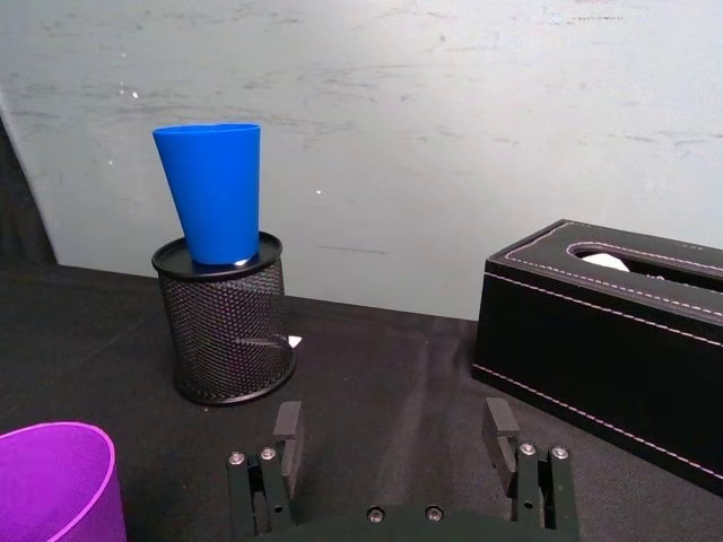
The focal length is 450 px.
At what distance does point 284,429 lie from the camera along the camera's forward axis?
0.151m

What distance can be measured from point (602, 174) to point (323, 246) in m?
0.417

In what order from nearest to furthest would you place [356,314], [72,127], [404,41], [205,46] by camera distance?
[356,314] < [404,41] < [205,46] < [72,127]

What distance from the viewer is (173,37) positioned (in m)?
0.676

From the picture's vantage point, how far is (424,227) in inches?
26.36

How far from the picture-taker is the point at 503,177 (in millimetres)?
604

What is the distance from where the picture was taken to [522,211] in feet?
2.015

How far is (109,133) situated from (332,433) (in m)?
0.751

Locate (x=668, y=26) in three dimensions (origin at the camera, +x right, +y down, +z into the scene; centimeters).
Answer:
(33.8, -27.0, 48.6)

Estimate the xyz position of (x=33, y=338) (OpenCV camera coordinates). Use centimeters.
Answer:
(-28.4, 5.8, 38.3)

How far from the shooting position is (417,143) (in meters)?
0.623

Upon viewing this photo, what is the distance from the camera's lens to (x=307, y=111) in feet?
2.146

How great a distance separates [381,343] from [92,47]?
724 mm

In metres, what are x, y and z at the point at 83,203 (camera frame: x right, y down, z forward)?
(-0.549, -0.135, 0.873)

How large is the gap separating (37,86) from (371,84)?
628 mm

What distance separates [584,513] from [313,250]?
57.9 centimetres

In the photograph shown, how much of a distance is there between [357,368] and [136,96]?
25.83 inches

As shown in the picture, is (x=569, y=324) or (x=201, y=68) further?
(x=201, y=68)

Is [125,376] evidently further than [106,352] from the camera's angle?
No

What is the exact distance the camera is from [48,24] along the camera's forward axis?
2.417 ft

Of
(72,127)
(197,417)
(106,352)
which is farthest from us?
(72,127)

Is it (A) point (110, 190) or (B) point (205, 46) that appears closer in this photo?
(B) point (205, 46)

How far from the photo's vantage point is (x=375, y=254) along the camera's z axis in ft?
2.341
